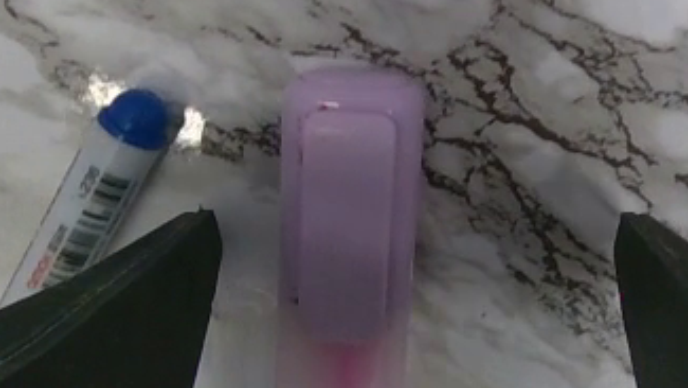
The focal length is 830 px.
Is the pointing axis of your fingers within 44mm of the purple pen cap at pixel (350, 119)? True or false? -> True.
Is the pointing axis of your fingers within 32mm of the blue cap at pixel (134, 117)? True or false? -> False.
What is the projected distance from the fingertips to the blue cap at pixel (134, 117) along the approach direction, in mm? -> ~8mm.
